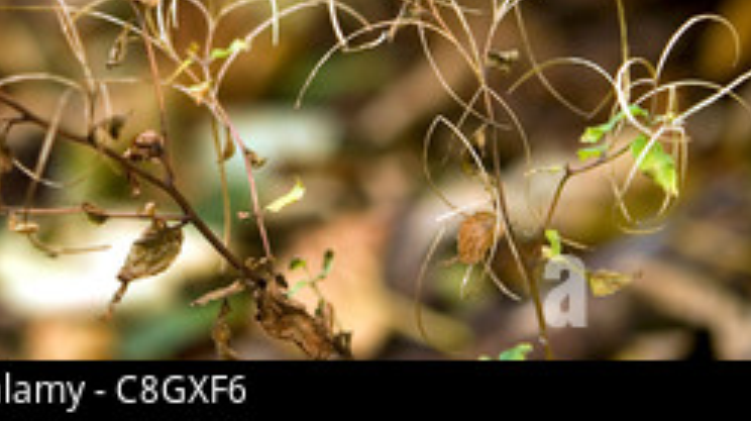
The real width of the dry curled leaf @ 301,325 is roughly 1.0 cm.
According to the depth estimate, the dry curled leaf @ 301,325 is 45.4 cm from the camera.
